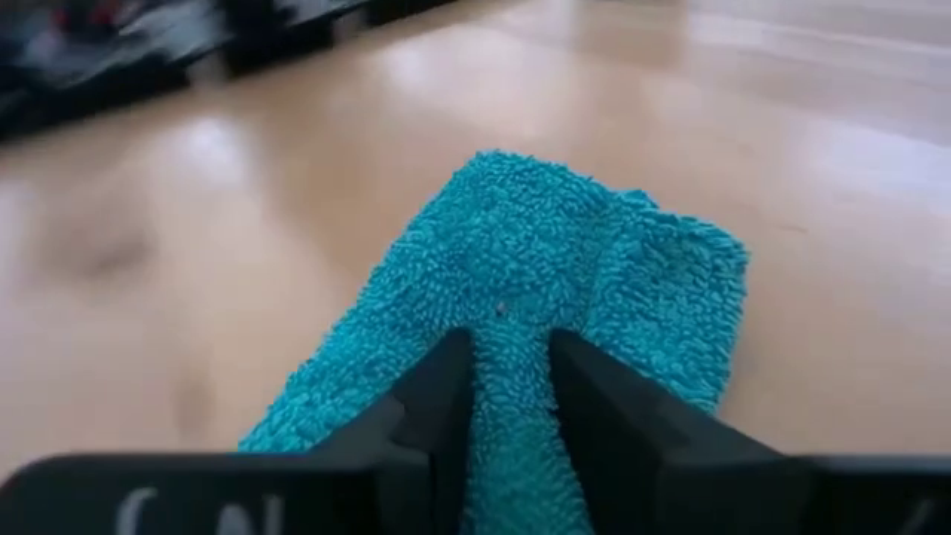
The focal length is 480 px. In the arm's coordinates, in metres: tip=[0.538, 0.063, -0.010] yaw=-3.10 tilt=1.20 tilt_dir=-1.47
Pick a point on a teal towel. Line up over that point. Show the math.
Teal towel: pixel (513, 318)
Spot straight below the gripper: (524, 352)
Error right in the image ≈ -0.002 m
Error up in the image ≈ 0.009 m
Image right, in the arm's axes = (cos(yaw), sin(yaw)) = (cos(-3.10), sin(-3.10)) = (-0.999, -0.042)
Image up, in the arm's axes = (-sin(yaw), cos(yaw)) = (0.042, -0.999)
Move = error right × image right + error up × image up = -0.002 × (-0.999, -0.042) + 0.009 × (0.042, -0.999) = (0.002, -0.009) m
Goal = tip + move = (0.538, 0.063) + (0.002, -0.009) = (0.540, 0.054) m
Distance to move = √(0.002² + (-0.009)²) = 0.009 m
Lined up already (within 0.02 m)? 0.009 < 0.02, so yes
